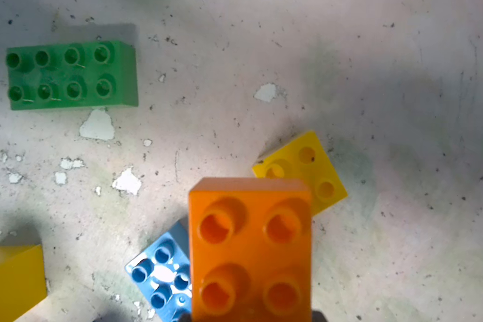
**Question:** Please estimate the real-world length of the green base brick @ (59, 76), taking its longest visible dimension. Measure in millimetres.
**Answer:** 66

**Question:** Which lies at a shorter distance from the camera: the orange oblong lego brick @ (250, 215) or the yellow square brick @ (301, 161)?
**Answer:** orange oblong lego brick

**Question:** How distant is the orange oblong lego brick @ (250, 215) from the green base brick @ (59, 76) in millimetres?
**Answer:** 141

